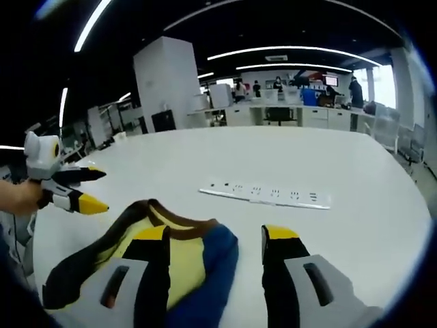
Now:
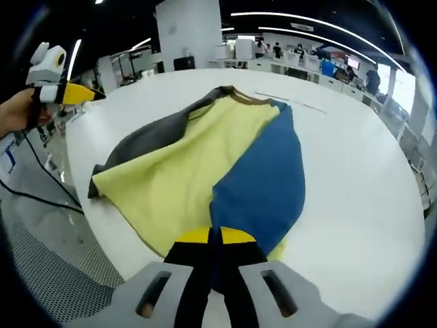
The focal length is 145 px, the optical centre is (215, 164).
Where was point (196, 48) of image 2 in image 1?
[173, 100]
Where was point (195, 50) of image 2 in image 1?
[173, 103]
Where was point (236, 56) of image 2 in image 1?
[213, 105]
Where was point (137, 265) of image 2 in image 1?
out of view
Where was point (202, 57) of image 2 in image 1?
[180, 109]
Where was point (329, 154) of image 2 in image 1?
out of view
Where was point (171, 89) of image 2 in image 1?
[117, 177]
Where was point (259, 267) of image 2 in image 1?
on the gripper
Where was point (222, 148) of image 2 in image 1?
out of view
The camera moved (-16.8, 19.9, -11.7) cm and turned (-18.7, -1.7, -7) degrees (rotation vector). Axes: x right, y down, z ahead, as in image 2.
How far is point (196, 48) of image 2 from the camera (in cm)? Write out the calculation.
In image 1: (173, 100)
Lens distortion: too large to triangulate
Depth by eye ≈ 209.2 cm
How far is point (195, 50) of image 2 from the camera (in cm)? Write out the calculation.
In image 1: (173, 103)
Lens distortion: too large to triangulate
Depth by eye ≈ 212.2 cm
